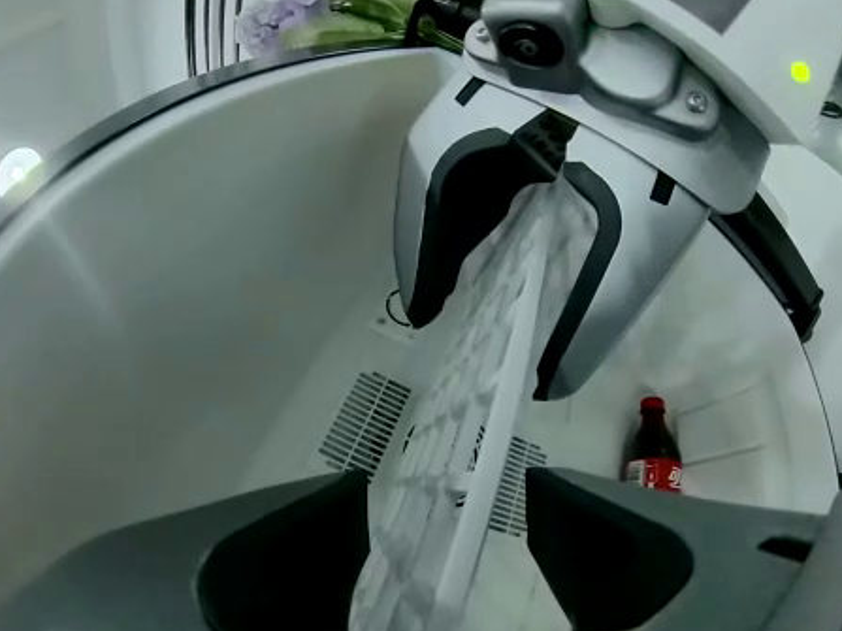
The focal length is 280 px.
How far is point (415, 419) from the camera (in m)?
0.239
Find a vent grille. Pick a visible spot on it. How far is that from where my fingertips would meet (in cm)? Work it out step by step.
Where the fingertips would meet: pixel (477, 468), depth ≈ 11.0 cm
Vent grille: pixel (362, 417), depth ≈ 22.5 cm
Ahead = object depth - fingertip depth = 22.5 - 11.0 = 11.5 cm
Right of the fingertips ≈ -8.7 cm
Down from the fingertips ≈ 1.2 cm
Total distance = sqrt(ahead^2 + right^2 + down^2) = sqrt(11.5^2 + (-8.7)^2 + 1.2^2) = 14.5 cm
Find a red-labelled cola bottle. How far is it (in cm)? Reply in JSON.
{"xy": [656, 449], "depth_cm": 25.5}
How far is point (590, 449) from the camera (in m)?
0.281
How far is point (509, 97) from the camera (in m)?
0.077
